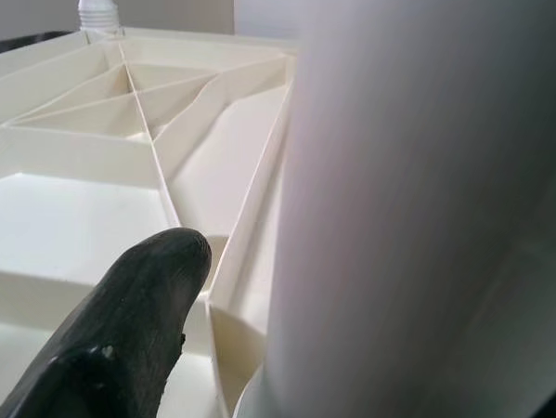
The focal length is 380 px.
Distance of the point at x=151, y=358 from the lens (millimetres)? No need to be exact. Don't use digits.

Sixty-five millimetres.

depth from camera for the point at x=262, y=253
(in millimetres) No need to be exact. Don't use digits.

One hundred sixty millimetres.

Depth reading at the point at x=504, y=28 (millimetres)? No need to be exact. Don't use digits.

Sixty-three millimetres.

